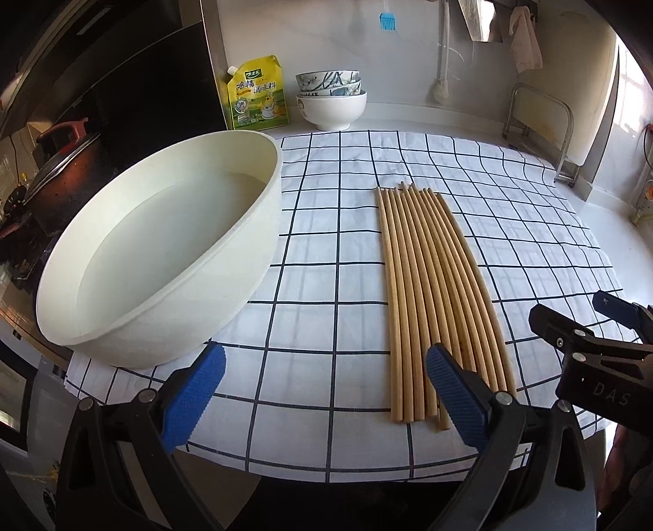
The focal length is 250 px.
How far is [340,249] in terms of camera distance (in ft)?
0.715

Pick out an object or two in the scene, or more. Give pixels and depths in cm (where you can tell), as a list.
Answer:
- dark pot [53,176]
- yellow seasoning pouch [257,94]: 42.3 cm
- white checked cloth [327,229]: 23.7 cm
- metal rack [569,130]
- large cream basin [163,262]: 19.5 cm

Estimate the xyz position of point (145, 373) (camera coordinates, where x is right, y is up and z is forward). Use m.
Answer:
(-0.146, -0.080, 0.151)

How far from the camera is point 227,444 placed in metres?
0.118

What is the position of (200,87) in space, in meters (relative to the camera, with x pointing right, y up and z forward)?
(-0.254, 0.376, 0.351)

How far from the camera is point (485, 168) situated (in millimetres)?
317

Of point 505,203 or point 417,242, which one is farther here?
point 505,203

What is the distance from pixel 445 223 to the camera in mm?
230

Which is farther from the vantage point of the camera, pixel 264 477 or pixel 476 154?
pixel 476 154

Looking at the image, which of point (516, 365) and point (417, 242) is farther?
point (417, 242)

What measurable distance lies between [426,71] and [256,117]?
0.389 m

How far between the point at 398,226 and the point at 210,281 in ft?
0.571

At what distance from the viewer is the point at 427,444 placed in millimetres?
113

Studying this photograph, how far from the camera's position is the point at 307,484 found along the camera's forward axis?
0.101 meters

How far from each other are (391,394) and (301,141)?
14.71 inches

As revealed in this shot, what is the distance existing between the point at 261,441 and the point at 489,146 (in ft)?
1.580

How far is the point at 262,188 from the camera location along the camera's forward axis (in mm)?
253

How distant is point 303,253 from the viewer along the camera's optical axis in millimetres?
220
